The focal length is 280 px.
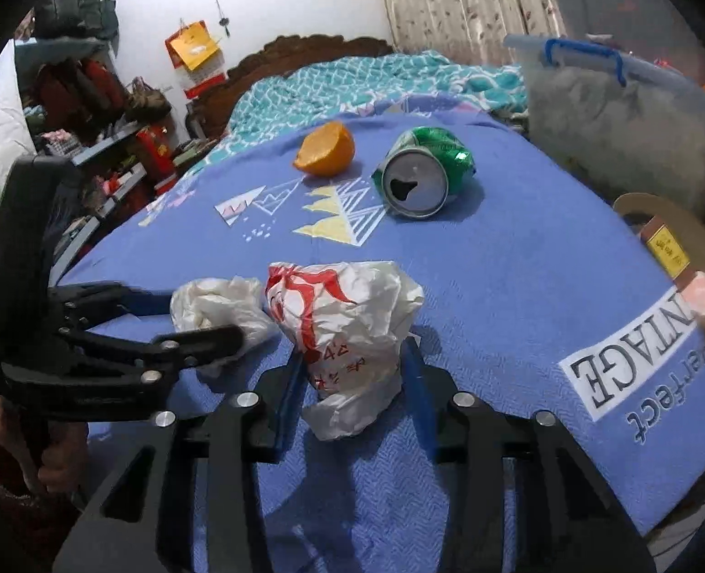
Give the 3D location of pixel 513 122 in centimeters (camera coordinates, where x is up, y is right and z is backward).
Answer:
(36.4, 36.0, -47.4)

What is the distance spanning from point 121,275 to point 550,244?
0.510 meters

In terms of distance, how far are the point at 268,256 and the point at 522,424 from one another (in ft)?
0.718

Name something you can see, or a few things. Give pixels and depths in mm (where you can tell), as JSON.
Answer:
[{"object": "clear plastic bin", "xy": [619, 121]}, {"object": "blue blanket", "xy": [515, 281], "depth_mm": 151}, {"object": "crushed green can", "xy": [423, 176], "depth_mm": 197}, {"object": "red-printed white plastic bag", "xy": [346, 335], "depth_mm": 101}]

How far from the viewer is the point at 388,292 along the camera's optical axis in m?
0.112

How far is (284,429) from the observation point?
0.230 ft

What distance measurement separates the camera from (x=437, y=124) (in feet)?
1.325

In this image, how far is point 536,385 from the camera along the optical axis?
0.341 ft

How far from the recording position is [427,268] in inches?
6.99

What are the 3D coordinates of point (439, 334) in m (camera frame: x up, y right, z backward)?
(-0.025, 0.045, -0.141)

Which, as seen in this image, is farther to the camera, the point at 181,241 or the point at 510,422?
the point at 181,241

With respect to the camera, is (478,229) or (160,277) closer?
(478,229)

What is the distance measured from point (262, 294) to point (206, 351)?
6.1 cm

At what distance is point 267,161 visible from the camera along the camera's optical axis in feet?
1.606

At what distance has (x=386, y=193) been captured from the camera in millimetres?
214

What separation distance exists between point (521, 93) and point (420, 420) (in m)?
0.810

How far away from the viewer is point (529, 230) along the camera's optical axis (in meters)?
0.177
